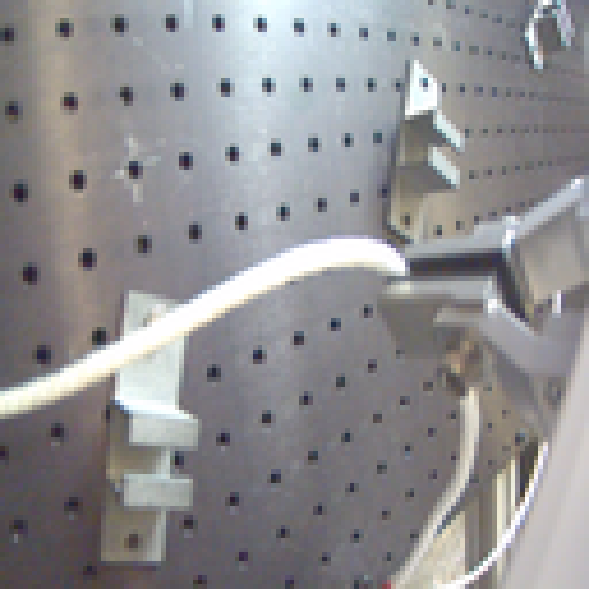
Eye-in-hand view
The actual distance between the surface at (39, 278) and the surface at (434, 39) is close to 0.286 meters.
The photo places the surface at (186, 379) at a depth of 0.213 meters.
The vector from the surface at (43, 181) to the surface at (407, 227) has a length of 0.208 meters.
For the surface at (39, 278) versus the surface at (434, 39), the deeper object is the surface at (434, 39).
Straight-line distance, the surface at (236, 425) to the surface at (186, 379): 0.032 meters.
